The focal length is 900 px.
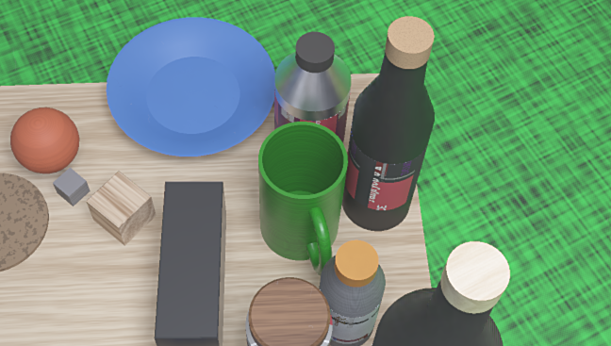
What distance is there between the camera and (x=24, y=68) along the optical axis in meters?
0.842

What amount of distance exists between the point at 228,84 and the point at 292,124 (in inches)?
6.48

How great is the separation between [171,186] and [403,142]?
19.3 cm

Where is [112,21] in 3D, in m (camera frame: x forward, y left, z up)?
(0.872, 0.187, 0.147)

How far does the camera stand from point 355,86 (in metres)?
0.840

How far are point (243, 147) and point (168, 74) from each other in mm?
105

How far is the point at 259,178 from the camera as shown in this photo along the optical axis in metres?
0.679

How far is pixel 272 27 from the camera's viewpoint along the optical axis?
2.867 ft

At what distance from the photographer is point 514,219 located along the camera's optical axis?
780 mm

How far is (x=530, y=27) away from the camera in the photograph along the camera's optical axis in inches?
34.79

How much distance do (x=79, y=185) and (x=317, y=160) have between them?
0.203 meters

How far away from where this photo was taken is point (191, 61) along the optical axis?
2.766 ft

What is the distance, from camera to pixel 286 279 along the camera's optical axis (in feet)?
2.036

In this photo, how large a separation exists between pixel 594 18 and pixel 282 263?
40.8 centimetres

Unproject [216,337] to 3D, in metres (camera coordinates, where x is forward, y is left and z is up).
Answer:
(0.656, 0.065, -0.120)

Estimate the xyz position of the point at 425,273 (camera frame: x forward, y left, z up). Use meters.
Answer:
(0.749, -0.100, -0.084)

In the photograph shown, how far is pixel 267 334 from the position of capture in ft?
1.972
